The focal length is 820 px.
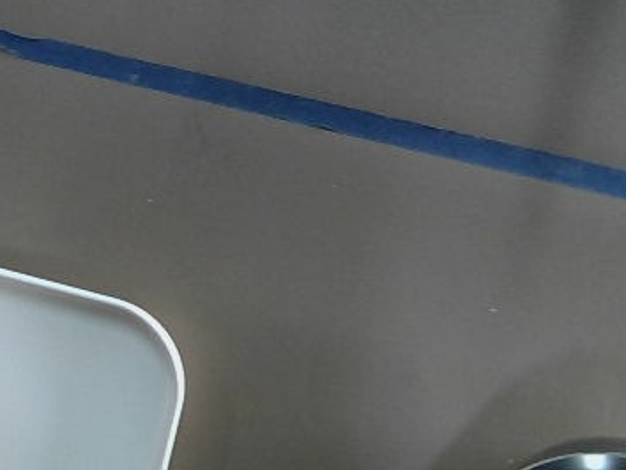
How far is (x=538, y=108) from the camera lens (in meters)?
0.309

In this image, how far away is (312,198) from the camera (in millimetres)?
318

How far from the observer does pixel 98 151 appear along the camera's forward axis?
0.324 meters

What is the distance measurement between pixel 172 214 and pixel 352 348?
8.9 centimetres

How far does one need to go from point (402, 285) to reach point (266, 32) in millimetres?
110

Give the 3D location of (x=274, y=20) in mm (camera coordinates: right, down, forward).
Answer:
(-15, -81, 317)

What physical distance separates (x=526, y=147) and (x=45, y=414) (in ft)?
0.710

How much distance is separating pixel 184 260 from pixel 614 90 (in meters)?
0.172

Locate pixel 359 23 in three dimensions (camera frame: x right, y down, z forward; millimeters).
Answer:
(17, -79, 314)

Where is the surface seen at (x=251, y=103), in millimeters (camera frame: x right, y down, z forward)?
(-24, -50, 319)

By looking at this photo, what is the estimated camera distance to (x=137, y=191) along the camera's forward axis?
323 millimetres

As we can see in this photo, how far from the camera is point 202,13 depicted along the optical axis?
319 millimetres

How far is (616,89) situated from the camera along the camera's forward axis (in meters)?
0.307

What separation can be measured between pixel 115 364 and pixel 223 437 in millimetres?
52

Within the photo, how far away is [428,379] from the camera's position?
0.316 metres

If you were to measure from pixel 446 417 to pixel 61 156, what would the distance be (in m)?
0.184

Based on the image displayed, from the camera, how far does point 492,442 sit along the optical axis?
31.4cm

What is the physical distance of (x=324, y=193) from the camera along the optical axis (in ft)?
1.040
